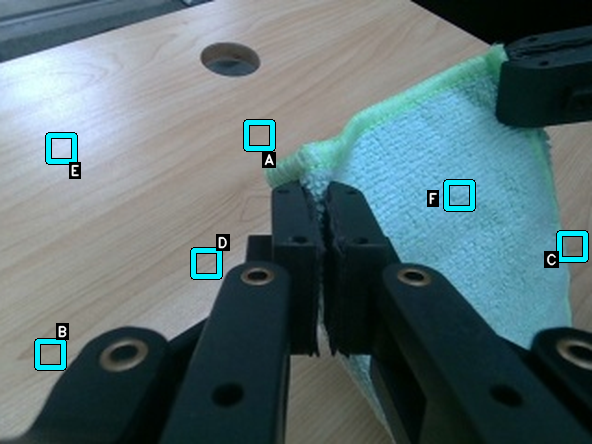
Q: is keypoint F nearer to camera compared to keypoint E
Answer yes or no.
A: Yes
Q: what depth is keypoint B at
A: 6.9 inches
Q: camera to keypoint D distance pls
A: 8.5 inches
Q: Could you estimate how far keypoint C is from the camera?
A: 10.6 inches
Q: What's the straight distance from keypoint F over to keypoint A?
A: 7.2 inches
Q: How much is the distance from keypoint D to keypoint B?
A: 3.2 inches
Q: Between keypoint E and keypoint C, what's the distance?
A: 13.3 inches
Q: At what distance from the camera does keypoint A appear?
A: 11.1 inches
